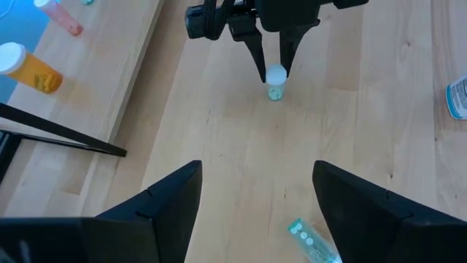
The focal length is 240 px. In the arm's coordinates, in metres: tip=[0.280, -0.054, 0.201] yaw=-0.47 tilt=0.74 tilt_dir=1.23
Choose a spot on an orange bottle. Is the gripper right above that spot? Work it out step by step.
Orange bottle: at (22, 66)
Going straight down, the gripper lands at: (262, 209)
Offset right in the picture ≈ -0.307 m
Offset up in the picture ≈ 0.174 m
Picture right, in the arm's axes = (cos(yaw), sin(yaw)) = (cos(-0.47), sin(-0.47)) = (0.892, -0.453)
Picture up, in the arm's axes = (-sin(yaw), cos(yaw)) = (0.453, 0.892)
Move = offset right × picture right + offset up × picture up = -0.307 × (0.892, -0.453) + 0.174 × (0.453, 0.892) = (-0.195, 0.294) m
New position = tip + move = (0.280, -0.054) + (-0.195, 0.294) = (0.085, 0.240) m
Length of the move = √((-0.195)² + 0.294²) = 0.353 m
Lined up (within 0.02 m)? 0.353 ≥ 0.02, so no
